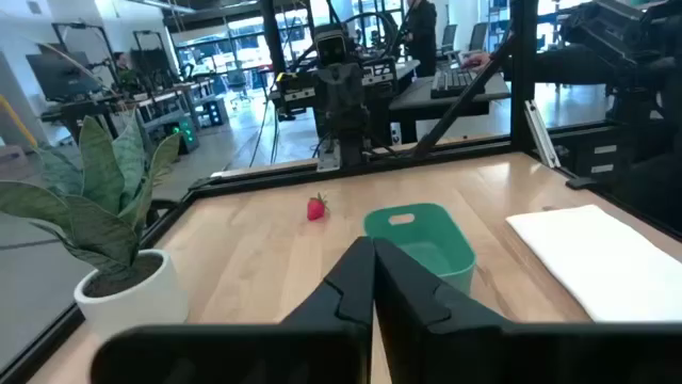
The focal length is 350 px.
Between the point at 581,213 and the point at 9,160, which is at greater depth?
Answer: The point at 9,160, it's more distant.
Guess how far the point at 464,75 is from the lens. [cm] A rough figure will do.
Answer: Roughly 121 centimetres.
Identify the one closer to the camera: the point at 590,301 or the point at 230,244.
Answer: It's the point at 590,301.
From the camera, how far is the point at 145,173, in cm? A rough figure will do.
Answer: 38 centimetres from the camera.
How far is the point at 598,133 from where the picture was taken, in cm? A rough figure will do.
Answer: Close to 72 centimetres.
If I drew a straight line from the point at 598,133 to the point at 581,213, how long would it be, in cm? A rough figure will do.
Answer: I get 37 centimetres.
